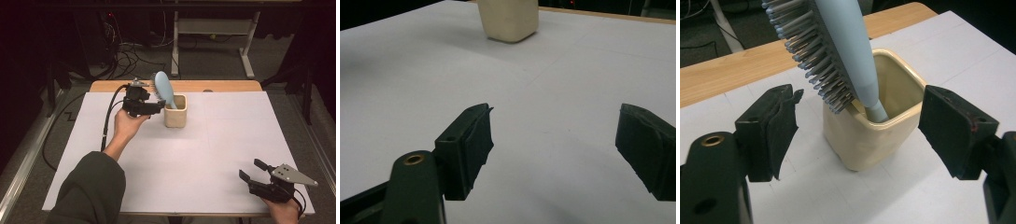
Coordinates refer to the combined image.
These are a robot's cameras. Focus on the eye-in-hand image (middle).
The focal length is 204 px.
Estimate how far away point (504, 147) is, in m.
0.17
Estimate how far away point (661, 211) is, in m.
0.13
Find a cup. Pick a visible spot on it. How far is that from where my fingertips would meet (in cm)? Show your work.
Where the fingertips would meet: pixel (553, 123), depth ≈ 11.2 cm
Cup: pixel (509, 18), depth ≈ 30.4 cm
Ahead = object depth − fingertip depth = 30.4 − 11.2 = 19.2 cm
Right of the fingertips ≈ -5.1 cm
Down from the fingertips ≈ -14.7 cm
Distance = √(ahead² + right² + down²) = √(19.2² + (-5.1)² + (-14.7)²) = 24.7 cm
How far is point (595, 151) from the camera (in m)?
0.16
